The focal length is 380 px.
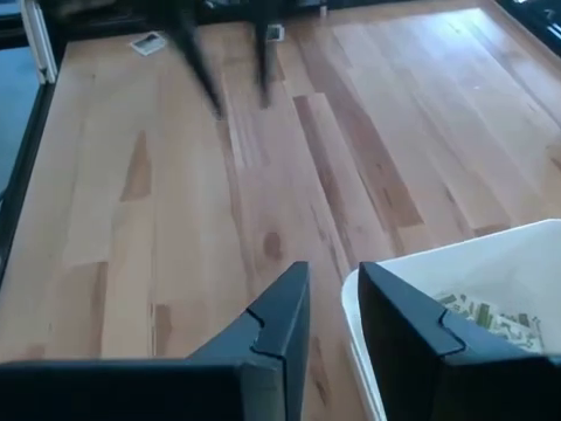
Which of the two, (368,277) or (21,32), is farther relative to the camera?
(21,32)

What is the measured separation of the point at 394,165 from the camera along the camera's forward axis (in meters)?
0.421

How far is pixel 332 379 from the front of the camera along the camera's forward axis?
289 millimetres

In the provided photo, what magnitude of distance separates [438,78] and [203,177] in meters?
0.352

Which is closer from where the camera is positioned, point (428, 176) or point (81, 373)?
point (81, 373)

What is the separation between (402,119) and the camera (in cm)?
46.8

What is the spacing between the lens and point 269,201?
1.311 feet

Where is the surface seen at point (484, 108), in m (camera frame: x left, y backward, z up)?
(-0.265, -0.473, 0.133)

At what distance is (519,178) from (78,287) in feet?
1.515

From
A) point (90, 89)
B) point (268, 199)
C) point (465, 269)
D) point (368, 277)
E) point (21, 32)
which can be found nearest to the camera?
point (368, 277)

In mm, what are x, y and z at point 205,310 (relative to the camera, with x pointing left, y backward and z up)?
(65, -331, -87)

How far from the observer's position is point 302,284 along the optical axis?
0.087 m

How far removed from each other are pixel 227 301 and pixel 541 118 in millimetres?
441

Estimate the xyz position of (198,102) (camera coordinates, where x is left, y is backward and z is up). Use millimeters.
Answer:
(109, -508, 144)

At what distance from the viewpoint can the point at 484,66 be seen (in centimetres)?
53.0

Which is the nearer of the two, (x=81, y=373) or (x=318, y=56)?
(x=81, y=373)

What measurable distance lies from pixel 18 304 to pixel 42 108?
0.292 m

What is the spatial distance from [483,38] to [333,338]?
538 millimetres

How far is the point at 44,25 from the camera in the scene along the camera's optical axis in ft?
1.834

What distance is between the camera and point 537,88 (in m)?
0.492

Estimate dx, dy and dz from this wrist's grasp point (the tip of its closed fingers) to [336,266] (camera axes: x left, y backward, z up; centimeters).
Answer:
(-3.5, -24.0, -3.3)

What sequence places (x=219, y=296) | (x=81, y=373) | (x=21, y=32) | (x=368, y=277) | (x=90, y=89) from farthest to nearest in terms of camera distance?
(x=21, y=32), (x=90, y=89), (x=219, y=296), (x=368, y=277), (x=81, y=373)

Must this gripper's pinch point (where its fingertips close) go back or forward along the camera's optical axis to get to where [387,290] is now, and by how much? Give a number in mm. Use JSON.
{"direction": "back", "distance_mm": 26}

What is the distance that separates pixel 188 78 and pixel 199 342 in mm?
379

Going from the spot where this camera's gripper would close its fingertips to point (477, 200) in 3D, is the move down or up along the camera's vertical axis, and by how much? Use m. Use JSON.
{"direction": "up", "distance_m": 0.029}

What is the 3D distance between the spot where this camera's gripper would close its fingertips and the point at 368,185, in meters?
0.311

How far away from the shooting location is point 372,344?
9.0 cm
